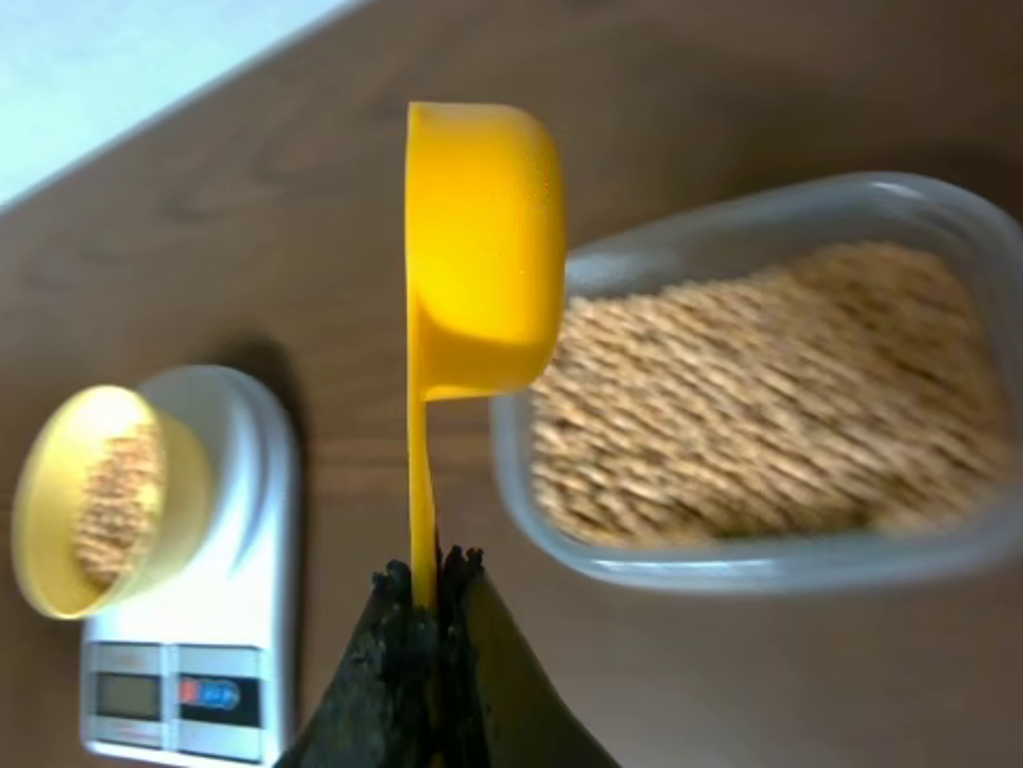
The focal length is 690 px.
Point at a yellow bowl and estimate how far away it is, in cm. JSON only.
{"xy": [105, 412], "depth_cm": 38.7}
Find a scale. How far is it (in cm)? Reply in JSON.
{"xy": [186, 668], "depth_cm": 37.1}
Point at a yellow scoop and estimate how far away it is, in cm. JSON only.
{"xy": [484, 180], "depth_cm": 12.3}
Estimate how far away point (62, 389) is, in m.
0.551
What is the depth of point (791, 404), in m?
0.229
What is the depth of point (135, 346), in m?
0.513
